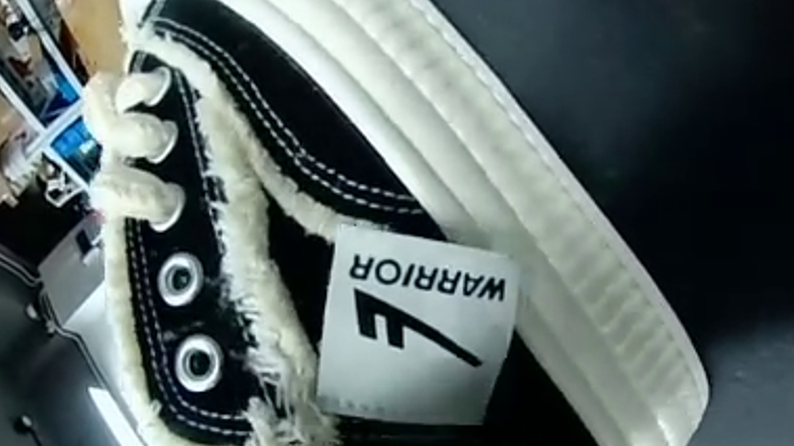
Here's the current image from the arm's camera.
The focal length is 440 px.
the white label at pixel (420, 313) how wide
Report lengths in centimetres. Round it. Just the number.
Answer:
3
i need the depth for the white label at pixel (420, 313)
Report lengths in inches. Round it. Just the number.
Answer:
3
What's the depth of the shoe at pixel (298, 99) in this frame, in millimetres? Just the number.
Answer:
89
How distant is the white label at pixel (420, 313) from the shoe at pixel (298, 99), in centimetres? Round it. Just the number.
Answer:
5
